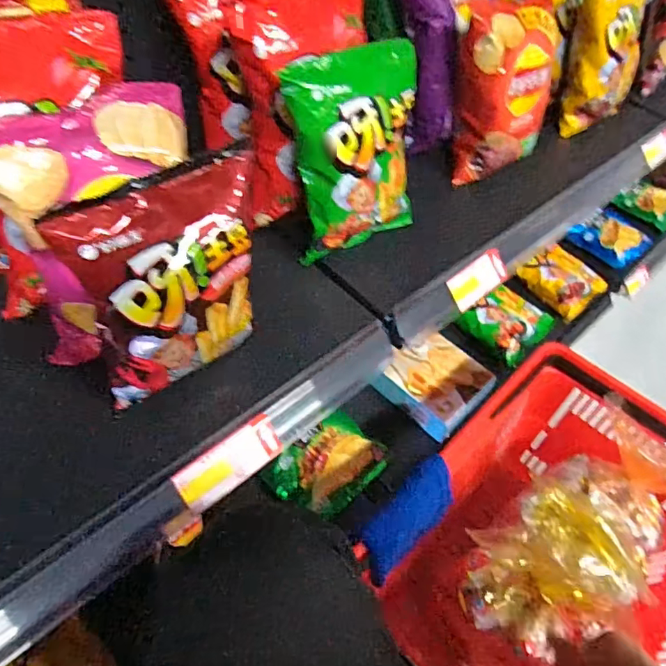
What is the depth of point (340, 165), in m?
0.499
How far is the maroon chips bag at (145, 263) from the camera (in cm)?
40.0
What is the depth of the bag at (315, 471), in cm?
75.3
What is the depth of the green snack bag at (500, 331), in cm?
94.3
